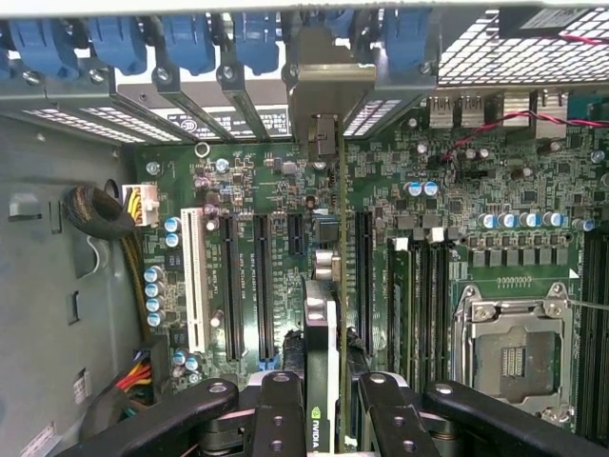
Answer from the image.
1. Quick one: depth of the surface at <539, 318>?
9.1 inches
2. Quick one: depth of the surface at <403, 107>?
5.6 inches
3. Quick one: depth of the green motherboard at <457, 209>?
9.0 inches
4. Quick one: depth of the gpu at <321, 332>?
5.0 inches
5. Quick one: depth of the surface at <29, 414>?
5.6 inches
